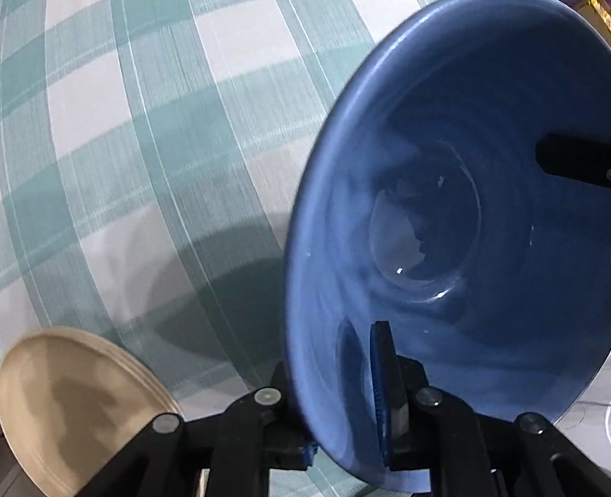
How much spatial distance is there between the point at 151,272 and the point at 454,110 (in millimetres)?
228

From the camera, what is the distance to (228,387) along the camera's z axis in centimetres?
25.2

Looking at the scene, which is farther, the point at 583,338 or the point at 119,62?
the point at 119,62

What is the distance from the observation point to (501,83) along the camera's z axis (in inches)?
4.01

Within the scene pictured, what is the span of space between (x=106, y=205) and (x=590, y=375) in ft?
1.099

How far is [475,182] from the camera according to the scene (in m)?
0.144

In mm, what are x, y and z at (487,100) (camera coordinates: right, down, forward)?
(71, -60, 111)

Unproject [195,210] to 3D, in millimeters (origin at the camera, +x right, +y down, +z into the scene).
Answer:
(-84, -29, 246)

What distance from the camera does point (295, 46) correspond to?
25.7cm

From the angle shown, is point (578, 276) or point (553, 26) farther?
point (578, 276)

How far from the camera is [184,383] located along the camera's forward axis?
24.5 centimetres

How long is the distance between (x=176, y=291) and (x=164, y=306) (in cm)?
1.6

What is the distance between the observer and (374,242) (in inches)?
5.74

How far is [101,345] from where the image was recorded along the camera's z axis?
0.200 metres

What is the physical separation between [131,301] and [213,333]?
0.230 ft

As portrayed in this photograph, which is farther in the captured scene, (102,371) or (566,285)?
(102,371)

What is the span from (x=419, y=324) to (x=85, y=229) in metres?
0.249

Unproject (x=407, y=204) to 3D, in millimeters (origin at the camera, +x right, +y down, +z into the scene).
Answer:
(45, -20, 146)

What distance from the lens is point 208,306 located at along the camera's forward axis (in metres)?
0.249

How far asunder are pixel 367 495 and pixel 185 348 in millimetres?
235

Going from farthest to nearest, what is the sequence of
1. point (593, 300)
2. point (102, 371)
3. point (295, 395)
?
point (102, 371)
point (593, 300)
point (295, 395)

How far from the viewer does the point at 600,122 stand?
0.091 m

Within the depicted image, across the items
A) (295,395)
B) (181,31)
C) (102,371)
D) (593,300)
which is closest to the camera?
(295,395)
